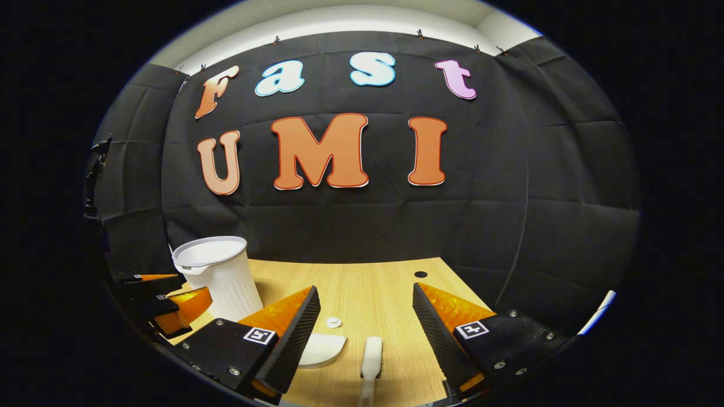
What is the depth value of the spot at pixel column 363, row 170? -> Approximately 62.3 cm.
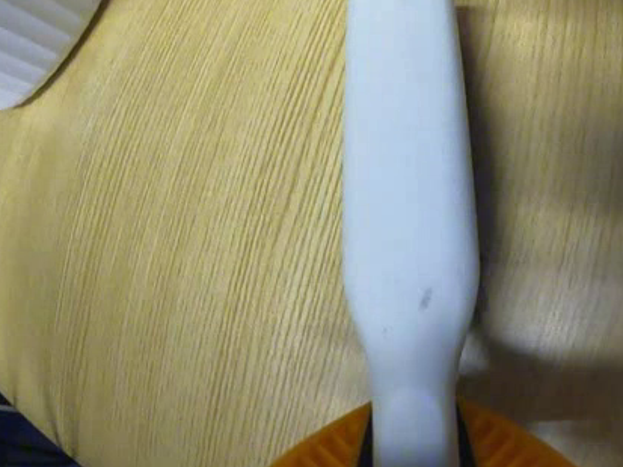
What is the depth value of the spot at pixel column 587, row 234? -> Approximately 13.5 cm.
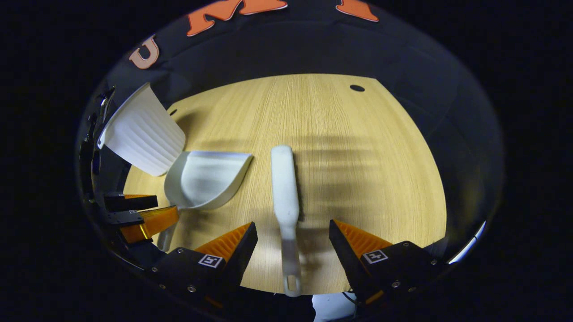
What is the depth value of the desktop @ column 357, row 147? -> Approximately 24.5 cm.
